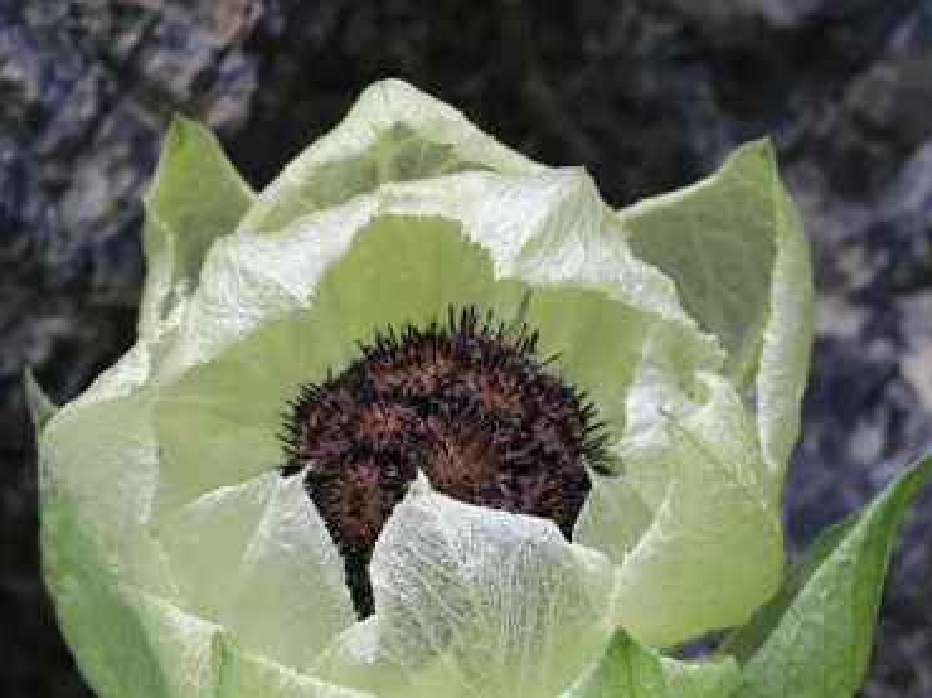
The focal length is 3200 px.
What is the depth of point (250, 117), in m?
0.633
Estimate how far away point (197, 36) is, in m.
0.621
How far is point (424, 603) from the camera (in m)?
0.515
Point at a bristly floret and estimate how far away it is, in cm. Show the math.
Position in the image: (442, 432)
Edge pixels: (285, 462), (590, 406)
Apparent span = sqrt((590 - 285)^2 + (462 - 406)^2) = 310 px
Real span: about 5.4 cm
Depth = focal length * real span / apparent span = 3200 * 5.4 / 310 = 55.7 cm
